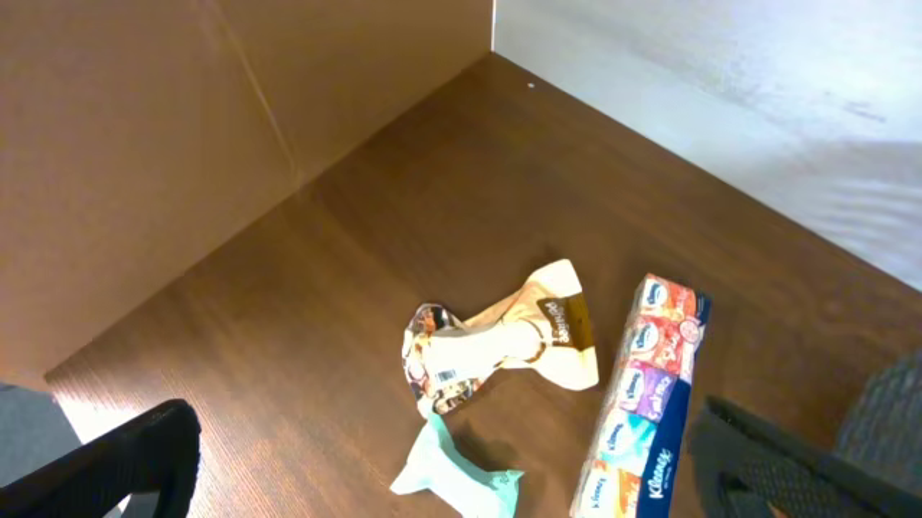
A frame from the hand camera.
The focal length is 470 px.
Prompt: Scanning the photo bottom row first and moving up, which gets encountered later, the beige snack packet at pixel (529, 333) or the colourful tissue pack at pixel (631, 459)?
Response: The beige snack packet

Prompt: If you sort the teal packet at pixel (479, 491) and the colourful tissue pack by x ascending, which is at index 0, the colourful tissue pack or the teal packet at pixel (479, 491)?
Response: The teal packet

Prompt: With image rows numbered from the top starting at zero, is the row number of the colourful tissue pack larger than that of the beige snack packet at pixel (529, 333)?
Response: Yes

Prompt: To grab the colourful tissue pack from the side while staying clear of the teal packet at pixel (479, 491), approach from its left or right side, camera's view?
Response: Right

